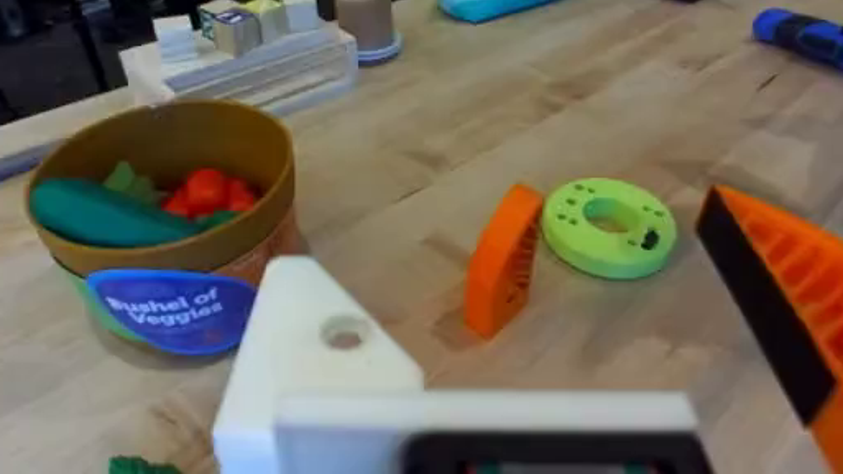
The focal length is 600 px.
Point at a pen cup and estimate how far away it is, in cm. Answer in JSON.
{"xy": [363, 13], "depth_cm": 60.7}
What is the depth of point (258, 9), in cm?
54.7
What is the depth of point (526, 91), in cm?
59.2
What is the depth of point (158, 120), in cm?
37.6
